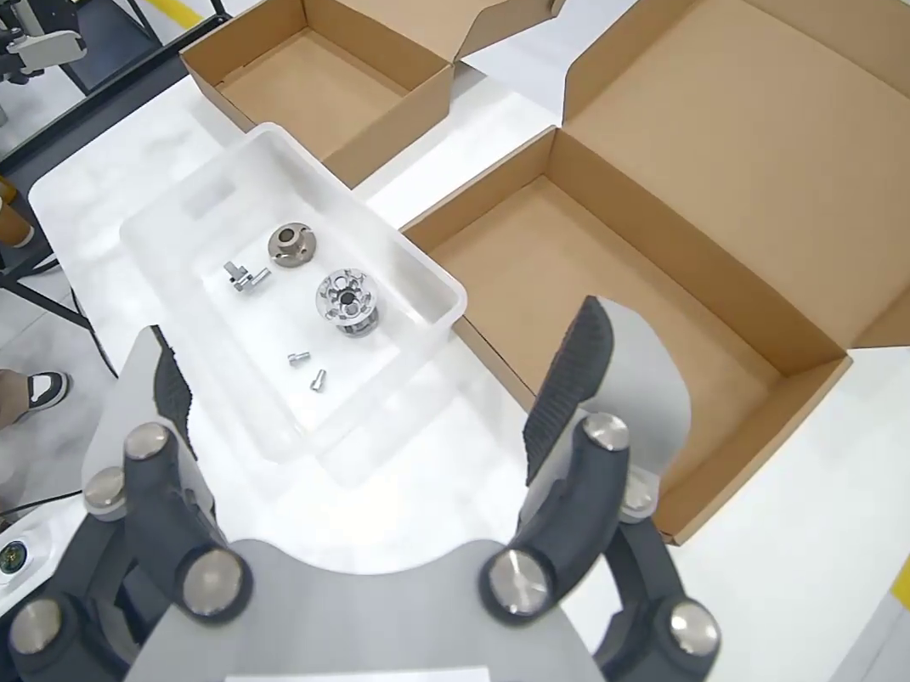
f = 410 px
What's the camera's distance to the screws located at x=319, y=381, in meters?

Somewhere near 0.399m.

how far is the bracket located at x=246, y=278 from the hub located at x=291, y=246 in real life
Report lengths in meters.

Close to 0.059m.

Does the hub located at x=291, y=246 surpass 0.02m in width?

Yes.

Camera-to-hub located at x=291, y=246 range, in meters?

The hub located at x=291, y=246 sits about 0.448m away.

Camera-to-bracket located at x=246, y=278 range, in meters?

It's about 0.445m away.

